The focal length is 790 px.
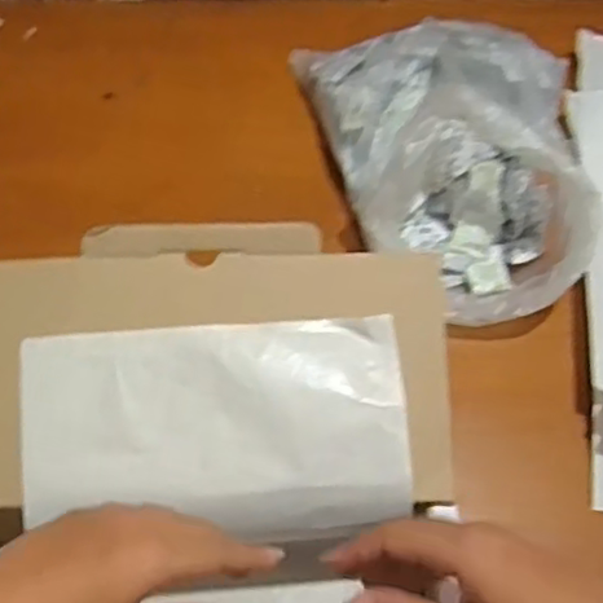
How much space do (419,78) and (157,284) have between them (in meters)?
0.29

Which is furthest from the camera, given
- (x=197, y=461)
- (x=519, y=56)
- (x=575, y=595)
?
(x=519, y=56)

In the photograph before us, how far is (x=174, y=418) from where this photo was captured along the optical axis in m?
0.43

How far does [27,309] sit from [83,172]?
0.26 meters

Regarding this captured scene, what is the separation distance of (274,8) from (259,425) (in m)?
0.46

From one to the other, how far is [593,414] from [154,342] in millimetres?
314

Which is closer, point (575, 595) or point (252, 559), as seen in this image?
point (575, 595)

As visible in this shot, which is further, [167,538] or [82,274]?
[82,274]

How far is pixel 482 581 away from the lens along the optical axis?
0.32 meters

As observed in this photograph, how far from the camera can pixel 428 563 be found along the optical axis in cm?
33.1

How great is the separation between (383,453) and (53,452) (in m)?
0.18

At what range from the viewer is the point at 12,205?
0.64 metres

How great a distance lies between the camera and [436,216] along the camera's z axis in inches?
24.74

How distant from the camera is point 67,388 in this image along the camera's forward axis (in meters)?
0.43

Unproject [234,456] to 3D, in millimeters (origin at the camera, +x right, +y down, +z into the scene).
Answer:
(-37, 85, 428)

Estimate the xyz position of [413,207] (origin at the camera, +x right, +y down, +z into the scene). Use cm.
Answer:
(8.3, -6.9, 62.3)

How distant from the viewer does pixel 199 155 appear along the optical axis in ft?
2.29

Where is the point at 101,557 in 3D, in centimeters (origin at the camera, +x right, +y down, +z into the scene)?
(-8.4, 10.7, 31.5)

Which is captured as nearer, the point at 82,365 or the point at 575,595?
the point at 575,595

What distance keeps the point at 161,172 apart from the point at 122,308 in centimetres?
26.0

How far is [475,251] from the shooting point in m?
0.62

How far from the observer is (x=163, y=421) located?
428mm

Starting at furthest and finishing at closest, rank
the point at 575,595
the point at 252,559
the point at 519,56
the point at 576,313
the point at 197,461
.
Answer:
1. the point at 519,56
2. the point at 576,313
3. the point at 197,461
4. the point at 252,559
5. the point at 575,595
